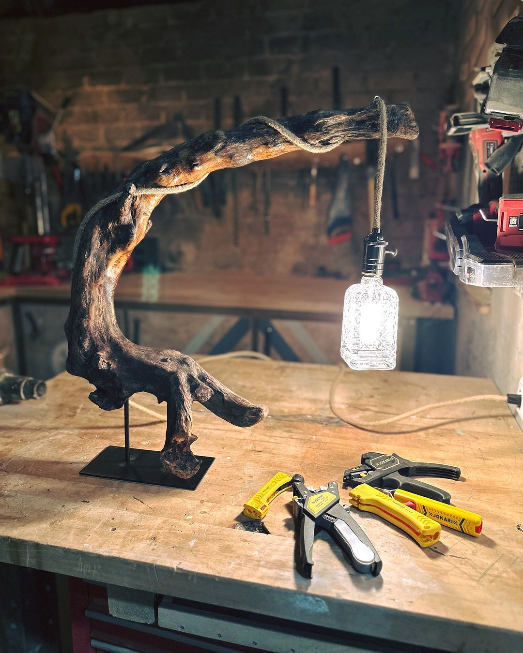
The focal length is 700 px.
From the camera, how far is the driftwood branch lamp? -> approx. 998 millimeters
From the camera, how far is the black metal base plate? -> approx. 1012 millimeters
Calculate the distance from the point at (382,523) to the driftwood branch lamp seen at (130,229). -> approx. 528 millimeters
In the actual world, the yellow jokari wire stripper seen at (396,514) is how far from the black metal base plate seen at (142,468)? -> approx. 367 millimeters
Could you work out the distance between the crimping pliers seen at (399,475) and the yellow and black tool seen at (442,512)? -> approx. 99 millimeters
Tell me the distance from the camera to the yellow and black tool seen at (442,512). -> approx. 885 millimeters
Which of these is closer to the viewer: the yellow jokari wire stripper seen at (396,514) or the point at (320,452)? -> the yellow jokari wire stripper seen at (396,514)
